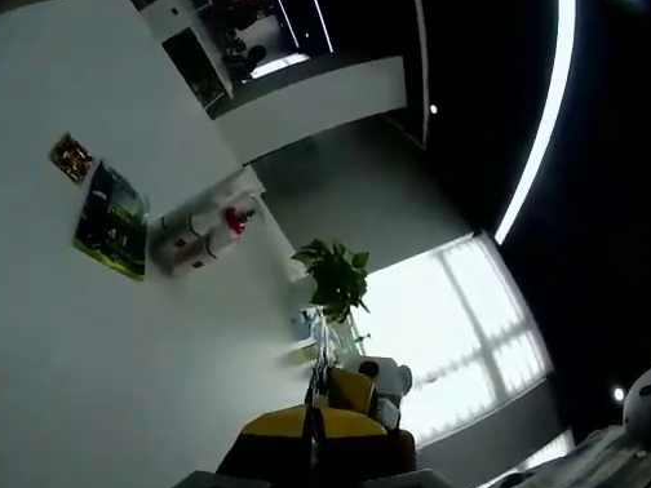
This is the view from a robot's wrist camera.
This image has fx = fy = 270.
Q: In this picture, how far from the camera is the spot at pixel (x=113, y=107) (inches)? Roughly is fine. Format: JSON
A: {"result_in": 13}
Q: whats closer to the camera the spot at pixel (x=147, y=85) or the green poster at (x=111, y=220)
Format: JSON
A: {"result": "green poster at (x=111, y=220)"}
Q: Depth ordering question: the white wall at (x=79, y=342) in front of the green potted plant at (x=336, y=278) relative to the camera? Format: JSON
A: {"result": true}
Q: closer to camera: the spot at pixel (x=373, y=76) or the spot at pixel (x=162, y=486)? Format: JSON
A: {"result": "spot at pixel (x=162, y=486)"}
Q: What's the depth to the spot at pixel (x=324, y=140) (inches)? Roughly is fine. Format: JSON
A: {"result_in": 146}
